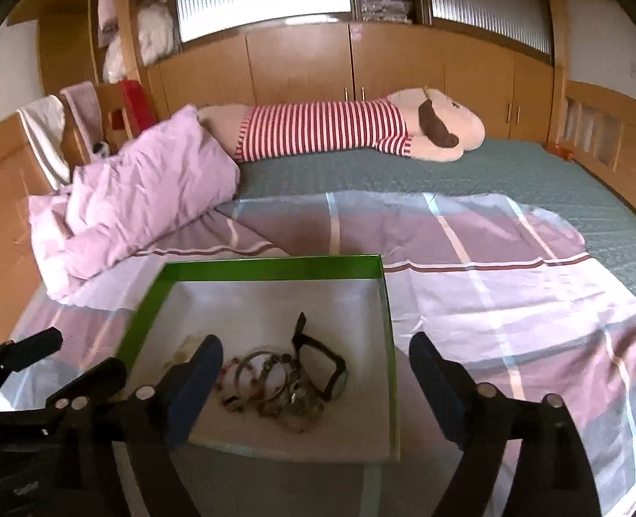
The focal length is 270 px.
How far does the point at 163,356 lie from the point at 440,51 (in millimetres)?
1238

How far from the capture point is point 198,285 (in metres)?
0.326

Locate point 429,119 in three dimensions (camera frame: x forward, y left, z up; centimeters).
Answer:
(65.9, -32.8, 41.1)

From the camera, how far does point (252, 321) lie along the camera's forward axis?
315mm

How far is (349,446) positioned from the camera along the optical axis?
0.624ft

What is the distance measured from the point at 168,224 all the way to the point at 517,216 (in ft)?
2.316

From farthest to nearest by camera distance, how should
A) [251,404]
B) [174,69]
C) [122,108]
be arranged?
1. [174,69]
2. [122,108]
3. [251,404]

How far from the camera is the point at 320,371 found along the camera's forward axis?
0.812 feet

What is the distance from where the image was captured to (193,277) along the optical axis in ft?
1.046

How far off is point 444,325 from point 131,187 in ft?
1.973

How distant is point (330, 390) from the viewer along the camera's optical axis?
220 millimetres

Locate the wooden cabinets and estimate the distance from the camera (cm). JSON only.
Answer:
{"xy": [300, 66], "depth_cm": 80.3}

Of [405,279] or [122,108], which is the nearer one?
[405,279]

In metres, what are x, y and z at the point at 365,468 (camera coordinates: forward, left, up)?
(0.177, -0.042, -0.182)

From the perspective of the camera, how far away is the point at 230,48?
734mm

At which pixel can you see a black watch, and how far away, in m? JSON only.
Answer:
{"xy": [322, 365], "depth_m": 0.252}

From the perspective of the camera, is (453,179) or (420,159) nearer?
(453,179)

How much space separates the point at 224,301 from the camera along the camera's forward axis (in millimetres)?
334

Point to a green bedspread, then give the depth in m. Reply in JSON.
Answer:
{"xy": [452, 170], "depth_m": 0.629}

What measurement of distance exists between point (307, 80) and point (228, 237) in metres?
0.745
